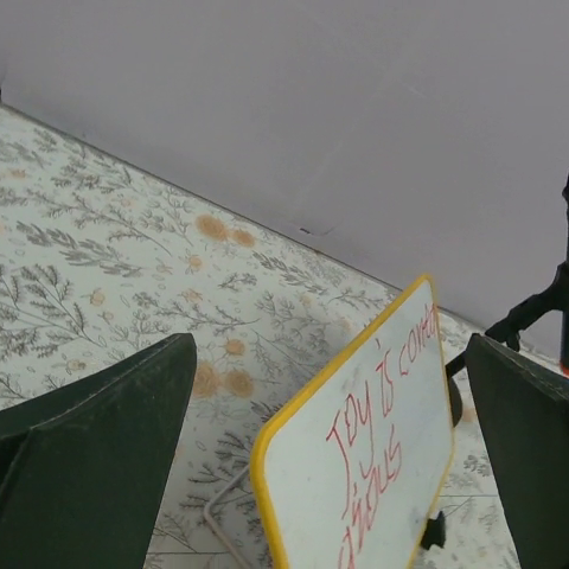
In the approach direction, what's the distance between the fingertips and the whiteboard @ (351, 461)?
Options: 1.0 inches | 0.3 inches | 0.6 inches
1.0 inches

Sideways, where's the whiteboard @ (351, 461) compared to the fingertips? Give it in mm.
right 11 millimeters

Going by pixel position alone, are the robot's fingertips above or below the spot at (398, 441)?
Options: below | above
above

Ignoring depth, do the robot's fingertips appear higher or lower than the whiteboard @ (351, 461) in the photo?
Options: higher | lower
higher

